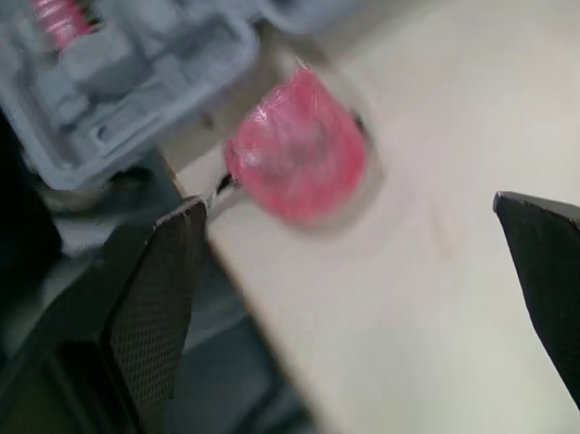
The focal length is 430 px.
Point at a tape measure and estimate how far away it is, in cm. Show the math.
Position in the image: (297, 145)
Edge pixels: (255, 107), (348, 200)
Size in the image = √((348 − 255)² + (200 − 107)²) = 132 px
True size ≈ 6.0 cm
Distance from the camera = focal length × true size ÷ size in the image = 430 × 6.0 ÷ 132 = 19.5 cm
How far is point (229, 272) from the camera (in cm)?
19.8
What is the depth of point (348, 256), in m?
0.195
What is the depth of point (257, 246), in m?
0.199
